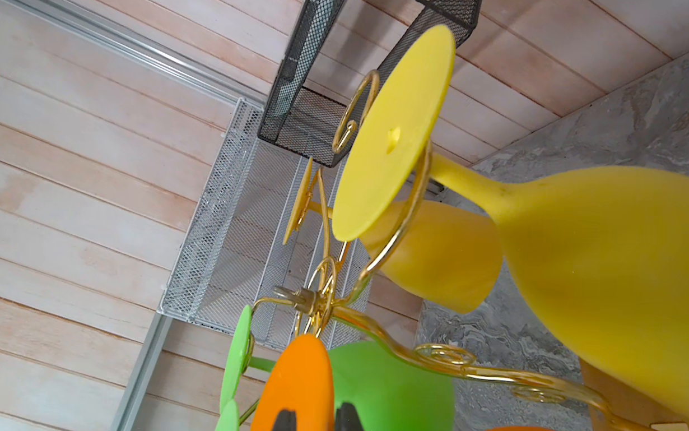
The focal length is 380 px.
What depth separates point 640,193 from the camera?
15.0cm

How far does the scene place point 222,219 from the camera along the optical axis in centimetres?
56.9

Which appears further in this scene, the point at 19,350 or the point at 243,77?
the point at 243,77

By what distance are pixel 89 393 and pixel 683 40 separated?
0.885 m

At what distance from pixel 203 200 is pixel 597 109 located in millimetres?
549

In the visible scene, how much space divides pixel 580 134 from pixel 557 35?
0.406 ft

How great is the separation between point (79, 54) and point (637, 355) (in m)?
0.824

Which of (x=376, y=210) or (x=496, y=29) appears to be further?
(x=496, y=29)

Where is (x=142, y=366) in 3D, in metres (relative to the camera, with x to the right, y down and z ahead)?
(-0.323, 0.223, 0.567)

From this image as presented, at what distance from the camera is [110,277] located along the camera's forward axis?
0.588 m

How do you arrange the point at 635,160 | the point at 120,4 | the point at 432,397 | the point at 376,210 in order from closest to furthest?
the point at 376,210, the point at 432,397, the point at 635,160, the point at 120,4

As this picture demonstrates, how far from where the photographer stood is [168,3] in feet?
1.898

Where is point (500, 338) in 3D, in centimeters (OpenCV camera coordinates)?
(20.6, 15.5, 52.7)

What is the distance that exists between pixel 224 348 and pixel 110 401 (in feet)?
0.609

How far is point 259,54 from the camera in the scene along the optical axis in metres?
0.633

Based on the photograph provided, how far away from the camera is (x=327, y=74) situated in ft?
2.100

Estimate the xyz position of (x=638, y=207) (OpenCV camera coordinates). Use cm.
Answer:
(10.6, -0.3, 14.7)

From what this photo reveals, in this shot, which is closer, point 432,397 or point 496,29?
point 432,397

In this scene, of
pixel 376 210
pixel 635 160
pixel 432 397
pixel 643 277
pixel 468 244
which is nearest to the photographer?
pixel 376 210

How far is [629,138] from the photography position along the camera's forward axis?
458 mm

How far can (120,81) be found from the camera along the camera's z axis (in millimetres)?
651

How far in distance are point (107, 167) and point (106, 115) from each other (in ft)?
0.298

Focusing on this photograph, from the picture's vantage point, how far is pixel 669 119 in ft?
1.395
